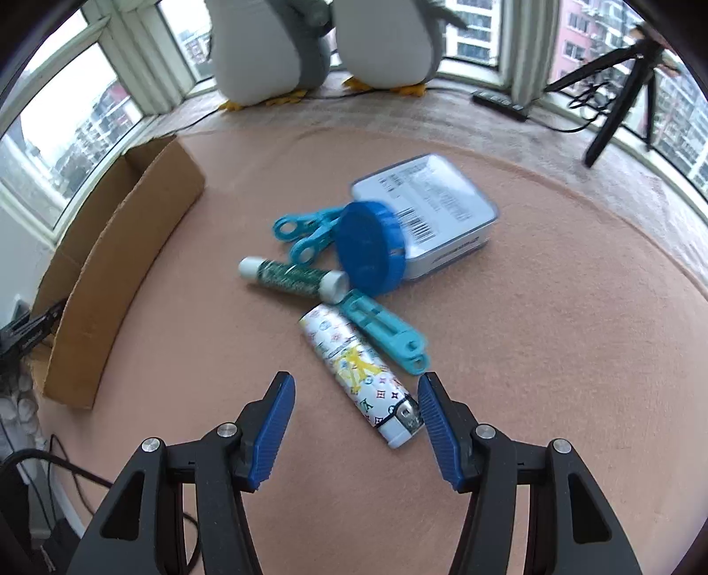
The image puts the point at [247, 197] at a depth of 20.4 cm.
The distance from the camera to the point at [556, 391] is 11.5 cm.
Of the point at [170, 254] and the point at [347, 531], the one in front from the camera's view is the point at [347, 531].
The depth of the point at [216, 97] exceeds that of the point at [359, 356] by 23.1 cm.
Straight-line distance, the point at [556, 391] to the point at [247, 197]: 26.1 cm.
